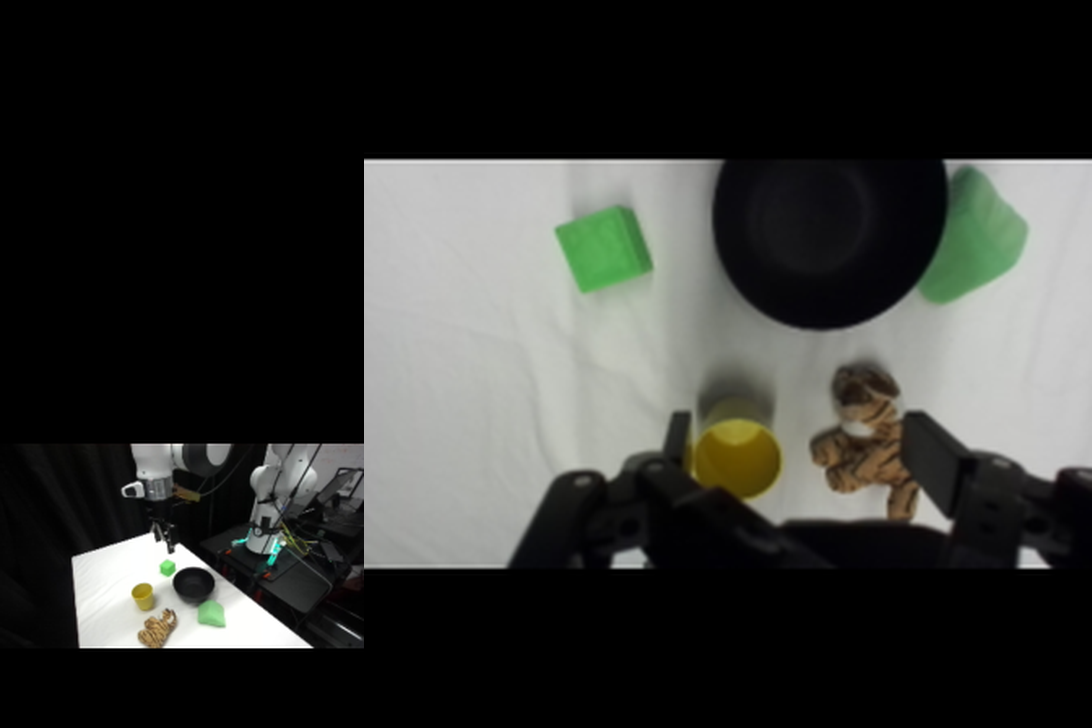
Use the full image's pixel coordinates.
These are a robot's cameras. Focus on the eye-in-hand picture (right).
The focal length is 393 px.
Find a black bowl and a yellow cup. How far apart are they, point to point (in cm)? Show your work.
Black bowl: pixel (830, 235), depth ≈ 35.4 cm
Yellow cup: pixel (736, 459), depth ≈ 39.5 cm
Offset across the image ≈ 22.8 cm
Depth offset = 39.5 - 35.4 = 4.1 cm
Straight-line distance = √(offset across the image² + depth offset²) = √(22.8² + 4.1²) = 23.2 cm
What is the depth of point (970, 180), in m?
0.32
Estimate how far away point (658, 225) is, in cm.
35.9
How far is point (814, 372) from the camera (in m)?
0.40
